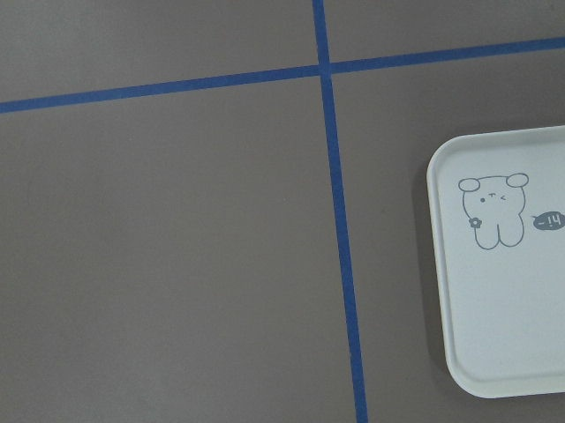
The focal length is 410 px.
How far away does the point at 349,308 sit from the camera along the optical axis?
36.1 cm

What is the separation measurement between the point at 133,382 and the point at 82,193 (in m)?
0.178

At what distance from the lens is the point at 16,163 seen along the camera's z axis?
378 millimetres

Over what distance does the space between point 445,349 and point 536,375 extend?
82mm

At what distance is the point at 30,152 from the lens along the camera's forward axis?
1.240 feet

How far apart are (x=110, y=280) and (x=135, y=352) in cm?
6.9

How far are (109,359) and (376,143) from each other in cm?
30.9

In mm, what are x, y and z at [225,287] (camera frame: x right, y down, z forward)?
(-51, 66, 366)

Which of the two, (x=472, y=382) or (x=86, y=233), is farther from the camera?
(x=86, y=233)

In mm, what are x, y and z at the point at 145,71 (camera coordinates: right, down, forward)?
(-126, -130, 374)

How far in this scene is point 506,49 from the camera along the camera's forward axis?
14.17 inches

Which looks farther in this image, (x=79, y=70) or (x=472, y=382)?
(x=79, y=70)

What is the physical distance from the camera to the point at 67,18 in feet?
1.243

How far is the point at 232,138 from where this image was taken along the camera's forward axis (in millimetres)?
369

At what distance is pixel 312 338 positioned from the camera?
0.362 m

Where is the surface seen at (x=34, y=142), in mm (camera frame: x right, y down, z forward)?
(-229, -66, 378)

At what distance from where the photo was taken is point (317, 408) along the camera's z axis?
0.359 meters

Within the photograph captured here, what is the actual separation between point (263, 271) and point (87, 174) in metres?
0.183

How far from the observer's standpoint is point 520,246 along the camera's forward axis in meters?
0.354

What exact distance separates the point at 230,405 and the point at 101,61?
33.3 cm
